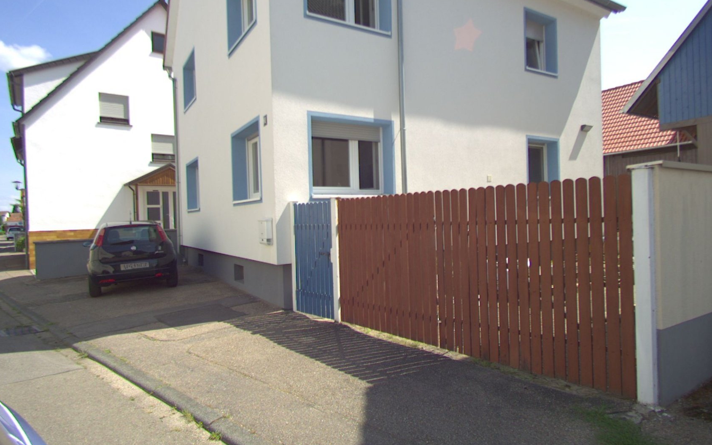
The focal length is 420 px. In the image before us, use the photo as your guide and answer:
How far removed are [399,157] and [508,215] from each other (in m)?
4.07

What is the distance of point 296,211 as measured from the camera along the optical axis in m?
6.34

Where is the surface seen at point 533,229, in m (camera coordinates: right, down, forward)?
(1.52, 0.05, 3.61)

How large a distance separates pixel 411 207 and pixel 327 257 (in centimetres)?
171

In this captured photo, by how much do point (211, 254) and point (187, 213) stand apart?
238cm

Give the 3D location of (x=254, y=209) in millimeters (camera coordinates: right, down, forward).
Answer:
(-1720, -216, 7158)

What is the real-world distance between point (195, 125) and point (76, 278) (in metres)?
5.10

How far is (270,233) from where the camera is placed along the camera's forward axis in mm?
6513

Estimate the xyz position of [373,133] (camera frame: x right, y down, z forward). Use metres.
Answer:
(0.33, -1.59, 7.70)

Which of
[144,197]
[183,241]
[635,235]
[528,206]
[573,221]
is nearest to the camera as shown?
[635,235]

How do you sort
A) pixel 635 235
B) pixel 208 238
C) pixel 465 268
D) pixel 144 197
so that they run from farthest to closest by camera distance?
pixel 144 197 > pixel 208 238 > pixel 465 268 > pixel 635 235

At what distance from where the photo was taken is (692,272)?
10.3 feet

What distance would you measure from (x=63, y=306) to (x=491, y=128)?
29.1 feet

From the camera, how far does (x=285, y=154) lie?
6483 mm

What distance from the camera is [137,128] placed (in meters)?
16.6

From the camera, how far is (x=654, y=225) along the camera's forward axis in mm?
2955

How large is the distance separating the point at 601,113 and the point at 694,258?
9409 millimetres

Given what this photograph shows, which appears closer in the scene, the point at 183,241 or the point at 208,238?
the point at 208,238

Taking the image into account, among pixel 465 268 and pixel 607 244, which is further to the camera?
pixel 465 268

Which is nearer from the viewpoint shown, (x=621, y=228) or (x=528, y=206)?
(x=621, y=228)

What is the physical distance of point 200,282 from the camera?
9.39 metres

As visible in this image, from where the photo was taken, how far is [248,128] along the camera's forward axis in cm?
794

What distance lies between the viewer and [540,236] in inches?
141
